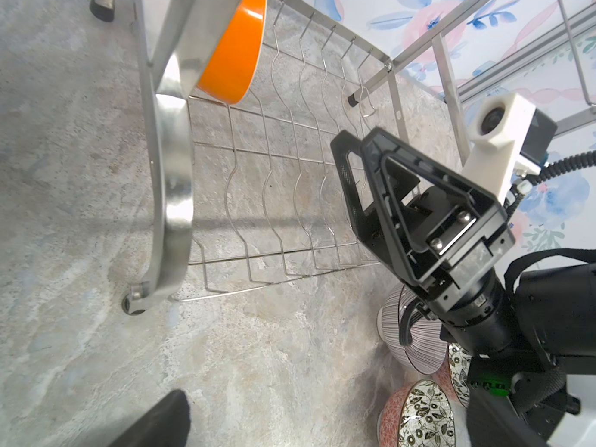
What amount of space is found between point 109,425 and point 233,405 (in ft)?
0.283

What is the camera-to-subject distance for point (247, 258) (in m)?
0.290

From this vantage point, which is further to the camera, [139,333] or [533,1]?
[533,1]

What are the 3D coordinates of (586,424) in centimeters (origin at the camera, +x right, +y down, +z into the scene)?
(22.2, 14.4, 19.0)

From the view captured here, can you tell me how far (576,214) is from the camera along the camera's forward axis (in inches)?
21.49

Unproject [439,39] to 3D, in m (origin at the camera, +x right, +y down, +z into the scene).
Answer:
(0.168, -0.201, 0.332)

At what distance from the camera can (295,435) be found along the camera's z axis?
10.77 inches

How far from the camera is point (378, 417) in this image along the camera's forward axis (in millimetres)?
337

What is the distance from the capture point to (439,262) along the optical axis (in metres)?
0.158

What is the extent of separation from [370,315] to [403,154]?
264 millimetres

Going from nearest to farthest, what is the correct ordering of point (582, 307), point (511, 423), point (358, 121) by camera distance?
1. point (511, 423)
2. point (582, 307)
3. point (358, 121)

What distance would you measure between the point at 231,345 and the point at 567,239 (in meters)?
0.708

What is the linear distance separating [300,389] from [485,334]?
0.183 meters

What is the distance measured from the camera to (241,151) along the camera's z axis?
317 mm

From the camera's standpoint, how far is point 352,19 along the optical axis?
0.502m

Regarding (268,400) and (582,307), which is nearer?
(582,307)

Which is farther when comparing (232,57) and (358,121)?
(358,121)

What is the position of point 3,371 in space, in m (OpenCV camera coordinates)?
(-0.170, 0.081, 0.186)

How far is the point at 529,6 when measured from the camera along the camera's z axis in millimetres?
518

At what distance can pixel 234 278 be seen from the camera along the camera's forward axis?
0.915ft

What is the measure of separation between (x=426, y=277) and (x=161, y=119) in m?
0.146

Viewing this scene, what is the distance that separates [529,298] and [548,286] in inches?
0.56

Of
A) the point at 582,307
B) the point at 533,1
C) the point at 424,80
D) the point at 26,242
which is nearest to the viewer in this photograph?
the point at 582,307
